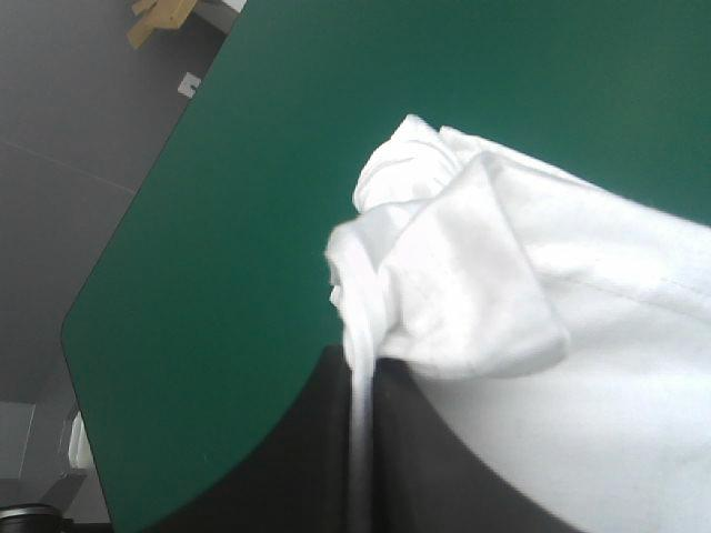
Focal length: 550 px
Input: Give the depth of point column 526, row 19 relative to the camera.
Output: The camera is separated from point column 526, row 19 by 15.0 in.
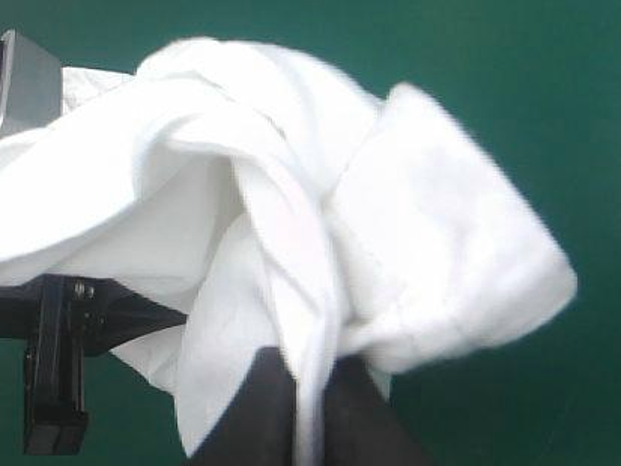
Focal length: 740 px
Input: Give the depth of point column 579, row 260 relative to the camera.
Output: The camera is separated from point column 579, row 260 by 10.4 in.
